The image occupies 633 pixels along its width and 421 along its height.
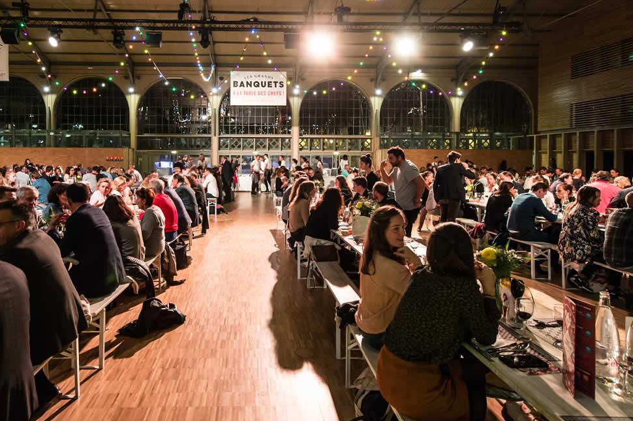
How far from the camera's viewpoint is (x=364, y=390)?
8.78 feet

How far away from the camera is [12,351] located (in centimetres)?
185

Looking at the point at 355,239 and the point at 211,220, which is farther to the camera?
the point at 211,220

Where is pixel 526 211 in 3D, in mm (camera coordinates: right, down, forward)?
(2623, -27, 6506)

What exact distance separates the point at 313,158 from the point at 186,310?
49.8 ft

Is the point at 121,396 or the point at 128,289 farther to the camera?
the point at 128,289

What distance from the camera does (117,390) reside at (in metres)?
3.18

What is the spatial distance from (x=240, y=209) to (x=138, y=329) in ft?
29.5

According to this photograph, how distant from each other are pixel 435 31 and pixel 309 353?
429 inches

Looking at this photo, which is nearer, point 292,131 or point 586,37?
point 586,37

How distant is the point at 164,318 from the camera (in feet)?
14.0

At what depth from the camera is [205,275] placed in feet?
20.0

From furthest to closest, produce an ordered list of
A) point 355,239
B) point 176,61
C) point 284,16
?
point 176,61 > point 284,16 > point 355,239

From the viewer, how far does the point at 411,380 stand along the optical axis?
7.06 ft

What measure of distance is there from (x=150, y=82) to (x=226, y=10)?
598 cm

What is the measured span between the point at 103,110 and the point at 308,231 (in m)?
15.7

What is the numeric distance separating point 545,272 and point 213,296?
172 inches

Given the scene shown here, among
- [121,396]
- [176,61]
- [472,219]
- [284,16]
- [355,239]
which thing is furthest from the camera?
[176,61]

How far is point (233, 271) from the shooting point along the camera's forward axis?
6.29 metres

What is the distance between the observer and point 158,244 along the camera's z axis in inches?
202

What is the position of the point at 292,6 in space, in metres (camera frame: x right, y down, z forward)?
(-0.74, -5.99, 13.52)

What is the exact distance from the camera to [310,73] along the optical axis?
18.7 meters

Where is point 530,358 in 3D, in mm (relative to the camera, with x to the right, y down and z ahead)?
(850, 586, 2140)
